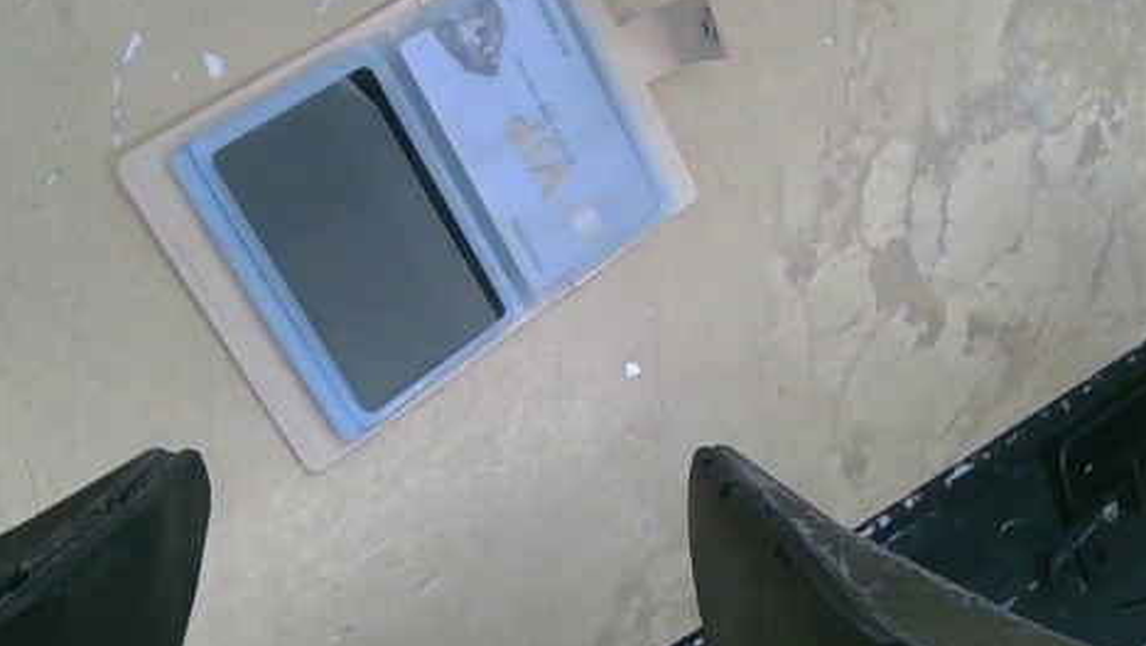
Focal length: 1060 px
<question>which way should the dark-looking thin card at pixel (327, 182) move sideways to be horizontally centered in the image? one word please.</question>
<answer>right</answer>
<question>Please say whether the dark-looking thin card at pixel (327, 182) is narrow enough for gripper fingers that open to 2 cm. True or false?</question>
<answer>False.</answer>
<question>If the robot picked up the pale credit card at pixel (501, 67), which horizontal direction would it need to carry it to reach the dark-looking thin card at pixel (327, 182)?</question>
<answer>left</answer>
<question>Where is the pale credit card at pixel (501, 67) vertically in the frame compared to the dark-looking thin card at pixel (327, 182), up or down?</question>
<answer>up</answer>
